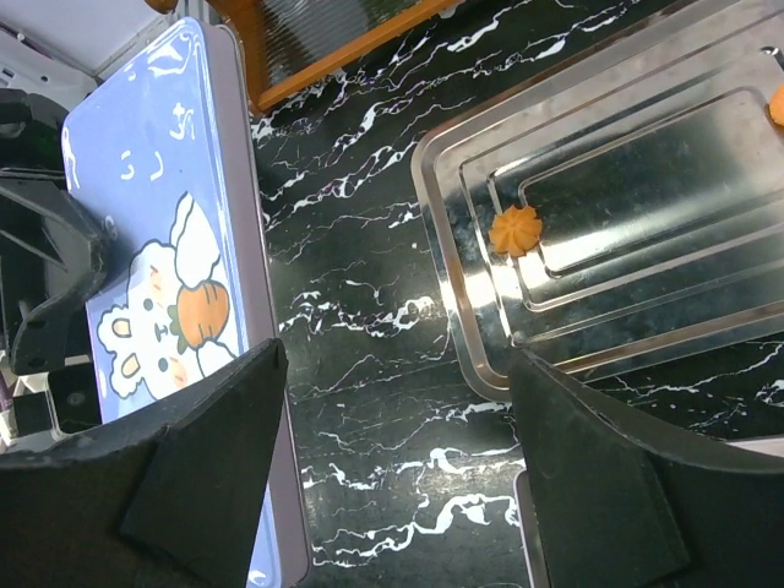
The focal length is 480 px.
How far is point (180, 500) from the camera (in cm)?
8.3
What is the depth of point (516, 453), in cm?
36.7
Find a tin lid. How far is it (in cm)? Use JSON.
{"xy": [145, 156], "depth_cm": 17.2}
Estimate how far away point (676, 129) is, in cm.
35.8
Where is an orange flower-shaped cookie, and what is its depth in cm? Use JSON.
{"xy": [516, 232], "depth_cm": 38.9}
